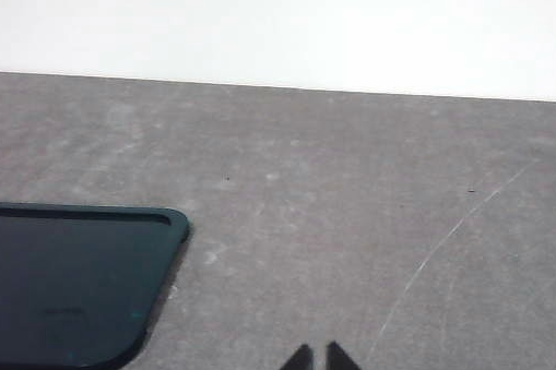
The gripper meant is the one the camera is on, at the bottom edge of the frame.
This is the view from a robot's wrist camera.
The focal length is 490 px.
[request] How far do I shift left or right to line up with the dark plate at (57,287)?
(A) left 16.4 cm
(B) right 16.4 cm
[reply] A
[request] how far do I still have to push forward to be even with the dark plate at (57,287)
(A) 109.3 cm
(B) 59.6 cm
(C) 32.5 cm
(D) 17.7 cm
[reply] D
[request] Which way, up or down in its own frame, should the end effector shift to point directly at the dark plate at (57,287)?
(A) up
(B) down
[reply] B
